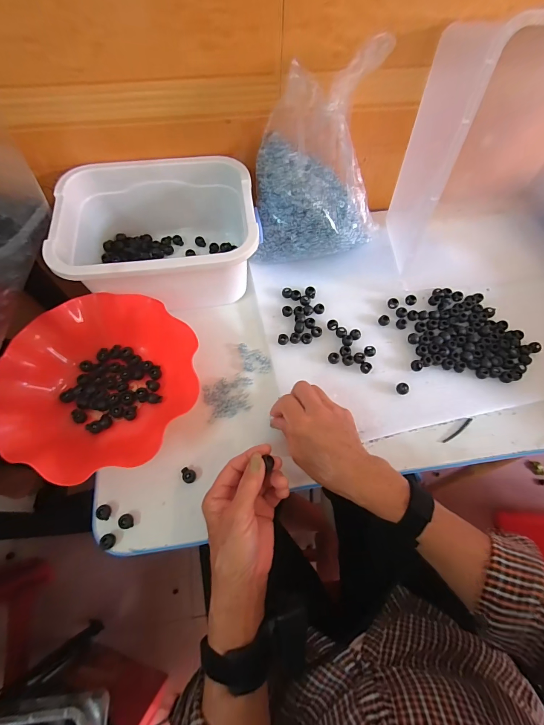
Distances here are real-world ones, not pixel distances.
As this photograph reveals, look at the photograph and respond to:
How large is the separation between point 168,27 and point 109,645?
1216 mm

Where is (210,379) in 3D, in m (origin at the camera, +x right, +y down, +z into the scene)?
(-0.084, 0.023, 0.444)

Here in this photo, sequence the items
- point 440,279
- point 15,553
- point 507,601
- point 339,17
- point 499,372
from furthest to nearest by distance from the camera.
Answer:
1. point 15,553
2. point 440,279
3. point 499,372
4. point 339,17
5. point 507,601

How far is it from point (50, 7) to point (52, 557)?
1210mm

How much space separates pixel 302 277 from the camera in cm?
50.9

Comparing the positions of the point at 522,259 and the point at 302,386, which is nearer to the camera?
the point at 302,386

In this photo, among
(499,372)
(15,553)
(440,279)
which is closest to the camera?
(499,372)

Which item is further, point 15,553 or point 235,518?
point 15,553

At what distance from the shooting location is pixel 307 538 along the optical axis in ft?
3.082

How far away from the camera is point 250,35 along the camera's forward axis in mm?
359

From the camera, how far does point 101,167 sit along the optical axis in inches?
17.07

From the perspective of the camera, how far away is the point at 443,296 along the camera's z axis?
496 millimetres

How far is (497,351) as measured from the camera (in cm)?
45.7

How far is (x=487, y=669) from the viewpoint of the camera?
35.5 centimetres

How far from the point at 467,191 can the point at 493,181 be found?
4.9 cm

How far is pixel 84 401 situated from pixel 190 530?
0.208m

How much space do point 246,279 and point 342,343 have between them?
172 mm

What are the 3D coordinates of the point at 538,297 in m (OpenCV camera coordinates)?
(0.415, -0.101, 0.510)

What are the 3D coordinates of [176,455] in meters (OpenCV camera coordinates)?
(-0.117, 0.114, 0.401)

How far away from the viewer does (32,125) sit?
412 mm

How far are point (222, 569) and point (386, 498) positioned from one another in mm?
167

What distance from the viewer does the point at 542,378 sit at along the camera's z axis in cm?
44.8

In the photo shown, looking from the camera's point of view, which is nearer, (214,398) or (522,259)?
(214,398)
